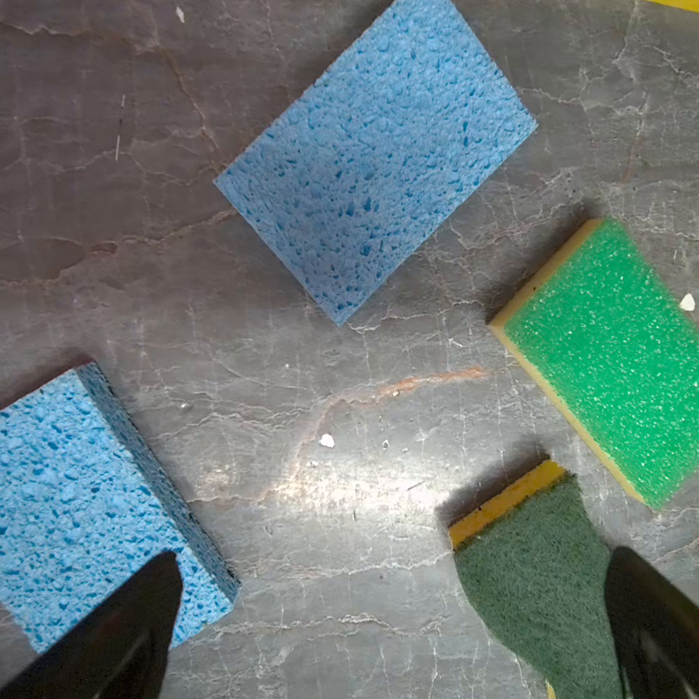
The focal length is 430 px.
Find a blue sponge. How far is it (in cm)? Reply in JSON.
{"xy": [412, 119], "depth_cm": 18.1}
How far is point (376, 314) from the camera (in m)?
0.201
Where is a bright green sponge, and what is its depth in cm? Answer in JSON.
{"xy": [595, 327], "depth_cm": 19.3}
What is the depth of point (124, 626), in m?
0.076
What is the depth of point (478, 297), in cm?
20.6
